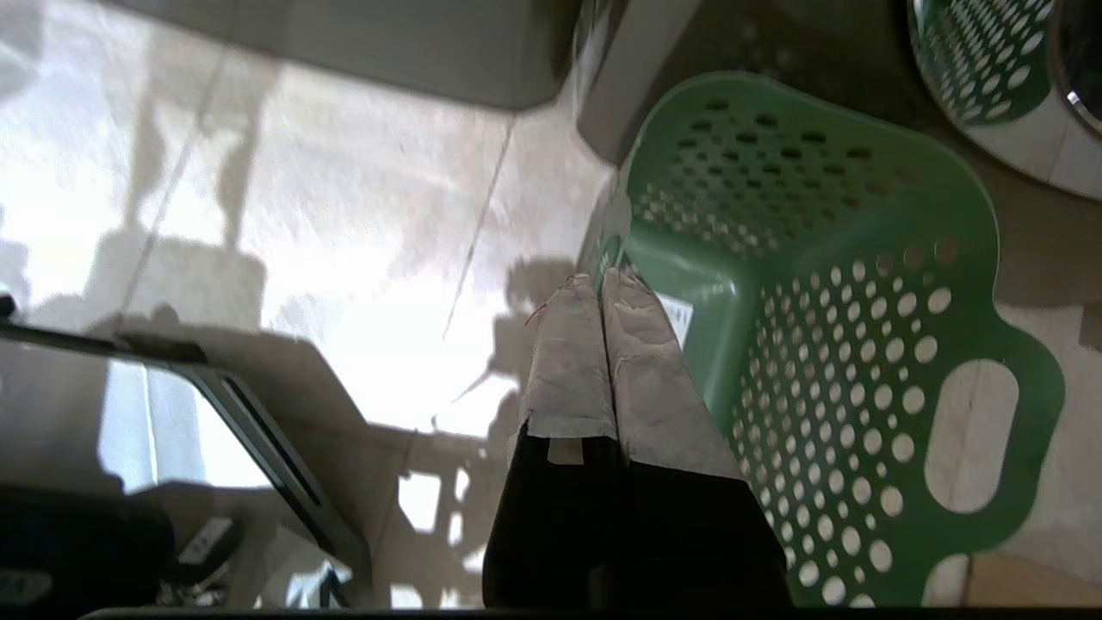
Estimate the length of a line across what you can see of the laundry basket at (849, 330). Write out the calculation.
Physical size ≈ 34.2 cm
Edges: (696, 78), (983, 548)
Size in the image = √((983 - 696)² + (548 - 78)²) = 551 px
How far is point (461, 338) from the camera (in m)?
0.649
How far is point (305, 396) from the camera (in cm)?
62.2
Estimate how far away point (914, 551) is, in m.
0.378
